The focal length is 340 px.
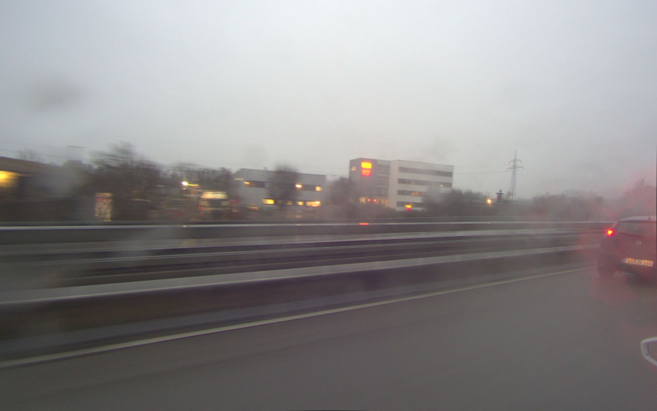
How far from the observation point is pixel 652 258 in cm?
605

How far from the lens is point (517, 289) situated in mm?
6439

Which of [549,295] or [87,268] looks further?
[549,295]

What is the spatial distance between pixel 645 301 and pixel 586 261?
3.47 ft

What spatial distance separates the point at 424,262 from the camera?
7962 mm

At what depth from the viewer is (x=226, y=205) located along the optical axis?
21.7 m

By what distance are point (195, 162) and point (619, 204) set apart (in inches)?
799

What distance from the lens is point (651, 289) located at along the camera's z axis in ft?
20.0

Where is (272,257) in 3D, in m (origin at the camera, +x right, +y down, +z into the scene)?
(-1.00, 0.81, 5.79)

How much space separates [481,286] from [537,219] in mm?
5480

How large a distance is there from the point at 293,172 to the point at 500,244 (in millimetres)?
38847

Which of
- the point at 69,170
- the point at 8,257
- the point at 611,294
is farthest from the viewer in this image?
the point at 69,170

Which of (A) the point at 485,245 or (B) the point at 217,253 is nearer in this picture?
(B) the point at 217,253

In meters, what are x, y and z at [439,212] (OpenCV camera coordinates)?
(11.72, 0.45, 36.52)

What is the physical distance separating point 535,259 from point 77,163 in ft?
67.6

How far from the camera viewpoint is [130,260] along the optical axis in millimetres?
4727

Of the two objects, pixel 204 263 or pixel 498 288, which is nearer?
pixel 204 263

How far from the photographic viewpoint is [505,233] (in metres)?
10.1

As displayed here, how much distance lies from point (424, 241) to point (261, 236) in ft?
12.4

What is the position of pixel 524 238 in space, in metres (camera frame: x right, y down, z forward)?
(5.53, 0.83, 9.66)

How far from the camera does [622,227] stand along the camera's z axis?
6618mm

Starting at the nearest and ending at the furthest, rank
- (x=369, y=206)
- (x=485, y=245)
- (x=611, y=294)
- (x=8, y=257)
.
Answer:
(x=8, y=257), (x=611, y=294), (x=485, y=245), (x=369, y=206)

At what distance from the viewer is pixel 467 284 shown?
22.4 ft
